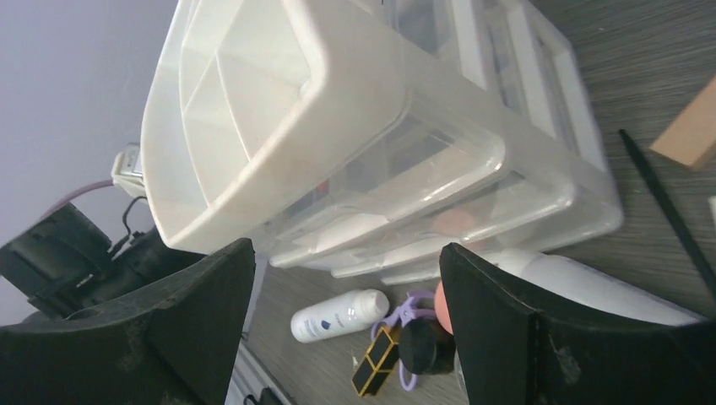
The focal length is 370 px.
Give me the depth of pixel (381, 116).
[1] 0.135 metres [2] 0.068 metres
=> [1] 0.135 metres
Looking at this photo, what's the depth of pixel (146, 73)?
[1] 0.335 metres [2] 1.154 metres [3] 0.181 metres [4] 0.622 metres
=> [4] 0.622 metres
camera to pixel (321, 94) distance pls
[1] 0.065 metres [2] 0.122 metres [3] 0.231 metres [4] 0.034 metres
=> [2] 0.122 metres
